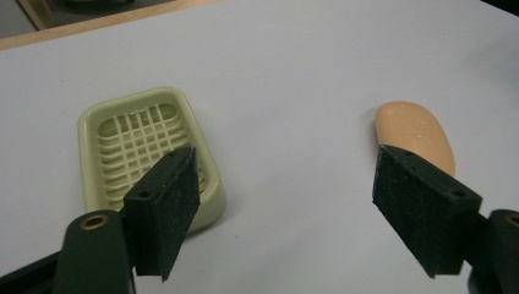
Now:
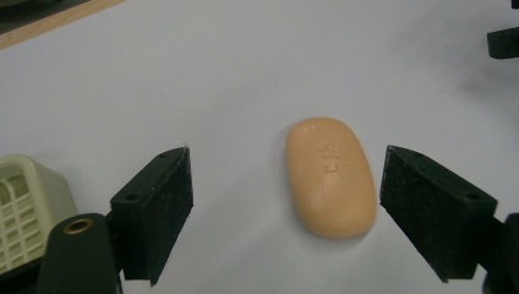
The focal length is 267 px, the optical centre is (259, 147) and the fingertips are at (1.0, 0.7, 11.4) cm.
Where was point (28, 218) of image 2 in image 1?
[175, 134]
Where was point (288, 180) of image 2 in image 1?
[377, 145]
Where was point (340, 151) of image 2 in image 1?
[426, 125]
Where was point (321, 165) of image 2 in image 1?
[411, 133]
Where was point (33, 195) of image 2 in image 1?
[187, 115]
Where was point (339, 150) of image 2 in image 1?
[425, 124]
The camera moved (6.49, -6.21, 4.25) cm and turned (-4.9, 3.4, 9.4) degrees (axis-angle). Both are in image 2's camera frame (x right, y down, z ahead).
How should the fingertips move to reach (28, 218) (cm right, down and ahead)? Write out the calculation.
Match in image 1: (175, 134)
Lens distortion: small
Corrected for the turn = (175, 134) rotated by (4.9, -3.4, -9.4) degrees = (154, 126)
Disparity in x = 154 − 28 = 126 px
Pixels from centre = 154 − 259 = -105 px
Depth = (focal length × move right − pixels from centre × move ahead) / disparity = (267 × 6.49 − (-105) × 4.25) / 126 = (1732.83 − (-446.25)) / 126 = 2179.08 / 126 = 17.3 cm
Right of the camera ≈ -15.2 cm
Down from the camera ≈ 4.7 cm
Offset = (right, down, depth) − fingertips = (-15.2, 4.7, 17.3) − (1.0, 0.7, 11.4) = (-16.2, 4.0, 5.9) cm
Between the fingers? no
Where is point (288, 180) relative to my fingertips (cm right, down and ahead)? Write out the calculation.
Match in image 1: (377, 145)
Lens distortion: small
Corrected for the turn = (377, 145) rotated by (4.9, -3.4, -9.4) degrees = (356, 105)
Disparity in y = 105 − 180 = -75 px
Pixels from centre = 105 − 147 = -42 px
Depth = (focal length × move down − pixels from centre × move ahead) / disparity = (267 × (-6.21) − (-42) × 4.25) / (-75) = (-1658.07 − (-178.5)) / (-75) = -1479.57 / (-75) = 19.7 cm
Right of the camera = (x − centre x) × depth / focal length = (288 − 259) × 19.7 / 267 = 2.1 cm
Down from the camera = (y − centre y) × depth / focal length = (180 − 147) × 19.7 / 267 = 2.4 cm
Offset = (right, down, depth) − fingertips = (2.1, 2.4, 19.7) − (1.0, 0.7, 11.4) = (1.1, 1.7, 8.3) cm
Between the fingers? no
